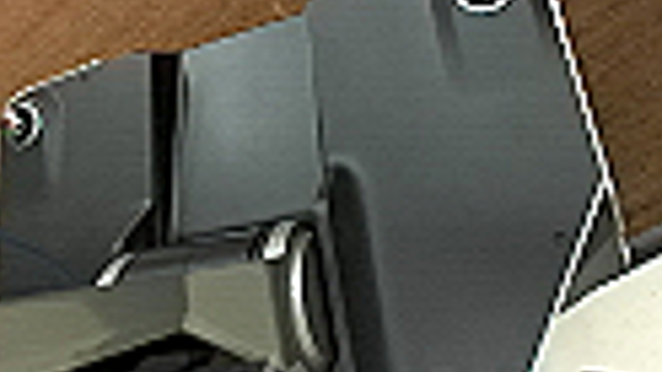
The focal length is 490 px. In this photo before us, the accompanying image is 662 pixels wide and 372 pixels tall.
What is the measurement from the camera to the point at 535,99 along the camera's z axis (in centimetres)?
39.5

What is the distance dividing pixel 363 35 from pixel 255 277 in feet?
0.836

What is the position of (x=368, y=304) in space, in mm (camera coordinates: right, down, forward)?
(32, 98, 405)

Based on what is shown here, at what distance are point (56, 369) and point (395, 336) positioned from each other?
249mm

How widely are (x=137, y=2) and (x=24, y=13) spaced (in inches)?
8.03

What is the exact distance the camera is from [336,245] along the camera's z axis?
0.422 meters

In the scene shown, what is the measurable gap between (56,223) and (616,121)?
677 mm

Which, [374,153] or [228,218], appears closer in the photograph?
[374,153]

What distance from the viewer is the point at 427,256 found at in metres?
0.403

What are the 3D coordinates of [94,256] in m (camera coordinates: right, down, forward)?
(-0.245, 0.072, 0.526)

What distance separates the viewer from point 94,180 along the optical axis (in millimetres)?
542

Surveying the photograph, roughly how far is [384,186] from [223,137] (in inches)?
7.90

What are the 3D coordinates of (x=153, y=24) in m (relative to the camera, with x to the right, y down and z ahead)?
(-0.279, -0.257, 0.783)

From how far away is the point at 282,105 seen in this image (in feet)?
1.669

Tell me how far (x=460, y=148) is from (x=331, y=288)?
0.164 m

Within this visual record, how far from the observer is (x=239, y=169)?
51.5 cm

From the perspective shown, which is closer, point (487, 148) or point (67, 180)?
point (487, 148)

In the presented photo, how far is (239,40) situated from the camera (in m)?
0.544

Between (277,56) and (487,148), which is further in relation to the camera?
(277,56)

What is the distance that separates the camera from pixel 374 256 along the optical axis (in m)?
0.413

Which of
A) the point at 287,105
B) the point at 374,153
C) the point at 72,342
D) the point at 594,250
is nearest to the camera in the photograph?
the point at 72,342

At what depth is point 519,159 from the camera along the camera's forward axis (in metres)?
0.396

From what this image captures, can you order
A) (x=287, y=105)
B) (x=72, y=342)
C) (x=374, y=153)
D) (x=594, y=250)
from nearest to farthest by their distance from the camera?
(x=72, y=342)
(x=594, y=250)
(x=374, y=153)
(x=287, y=105)
